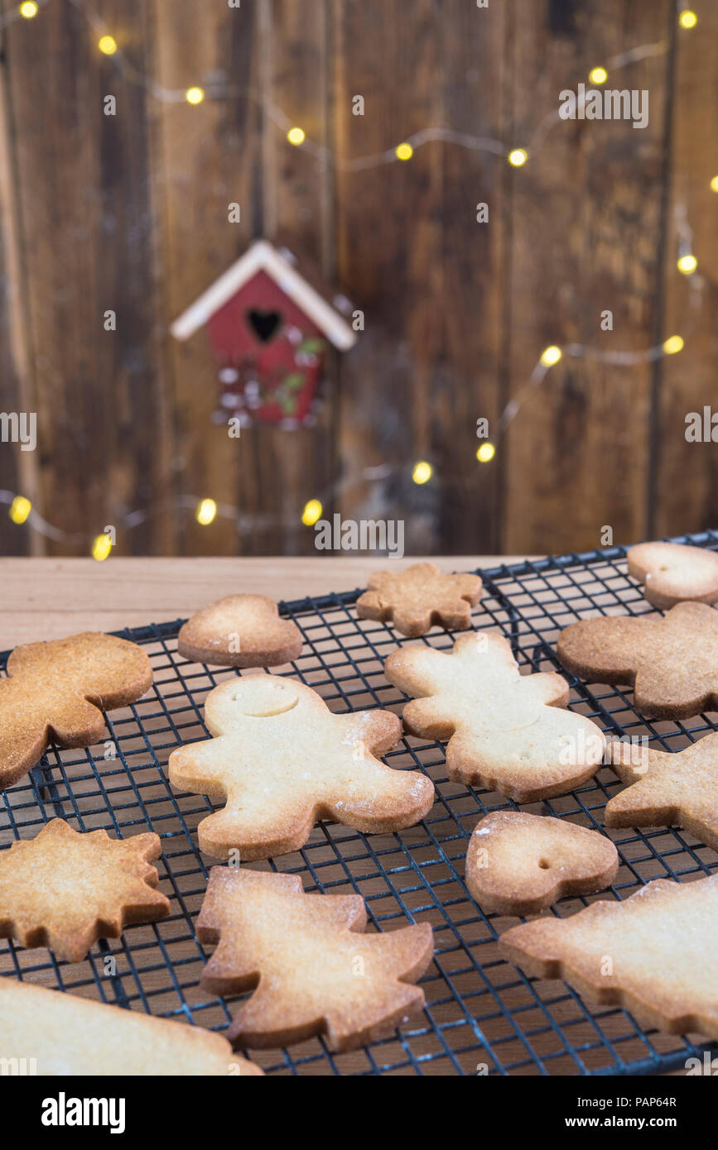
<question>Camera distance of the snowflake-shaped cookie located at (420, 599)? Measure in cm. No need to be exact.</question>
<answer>79</answer>
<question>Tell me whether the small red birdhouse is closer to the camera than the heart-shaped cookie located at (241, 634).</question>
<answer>no</answer>
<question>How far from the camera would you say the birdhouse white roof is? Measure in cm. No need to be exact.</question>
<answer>111</answer>
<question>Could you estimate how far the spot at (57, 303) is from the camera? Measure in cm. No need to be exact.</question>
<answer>117</answer>
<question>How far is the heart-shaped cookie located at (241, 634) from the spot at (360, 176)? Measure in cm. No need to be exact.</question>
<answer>47</answer>
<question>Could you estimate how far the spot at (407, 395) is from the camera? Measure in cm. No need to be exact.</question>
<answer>120</answer>
